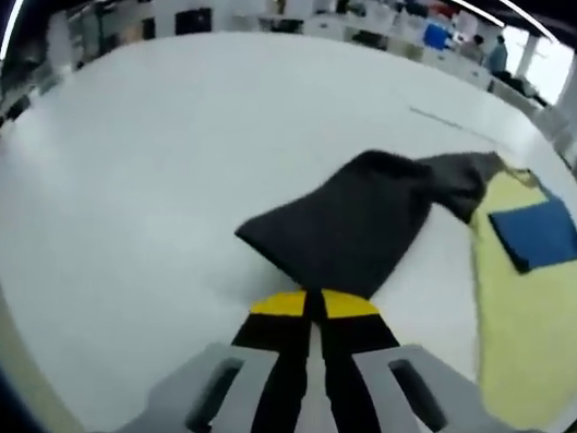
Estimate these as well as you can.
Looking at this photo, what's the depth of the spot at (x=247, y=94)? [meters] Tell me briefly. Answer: Roughly 0.377 m.
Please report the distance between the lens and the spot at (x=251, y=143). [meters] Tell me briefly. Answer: I'd estimate 0.279 m.
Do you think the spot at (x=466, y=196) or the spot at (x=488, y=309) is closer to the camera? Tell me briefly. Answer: The spot at (x=488, y=309) is closest.
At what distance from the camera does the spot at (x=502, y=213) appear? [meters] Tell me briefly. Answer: 0.202 m or so.
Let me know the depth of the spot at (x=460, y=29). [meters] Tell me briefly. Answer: I'd say 2.725 m.
